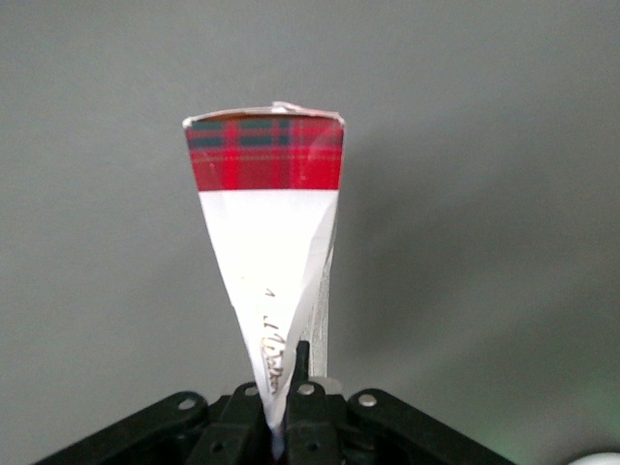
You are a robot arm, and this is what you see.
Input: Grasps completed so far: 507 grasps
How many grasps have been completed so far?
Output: 507 grasps
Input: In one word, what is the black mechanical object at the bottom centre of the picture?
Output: Gripper
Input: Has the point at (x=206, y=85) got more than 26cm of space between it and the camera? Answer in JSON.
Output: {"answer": true}
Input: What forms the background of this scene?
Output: A plain grey surface
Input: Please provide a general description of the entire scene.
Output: A black gripper holds the narrow, pinched end of a white paper or cardboard package. The upper part of the package has a red and dark green tartan band, and its lower part bears some script lettering. The background is a plain grey surface with a soft shadow to the right.
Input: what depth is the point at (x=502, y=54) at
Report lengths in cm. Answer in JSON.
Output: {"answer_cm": 33.8}
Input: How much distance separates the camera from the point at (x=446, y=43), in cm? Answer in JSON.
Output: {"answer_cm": 33.4}
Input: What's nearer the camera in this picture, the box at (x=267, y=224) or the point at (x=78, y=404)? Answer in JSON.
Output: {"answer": "box at (x=267, y=224)"}
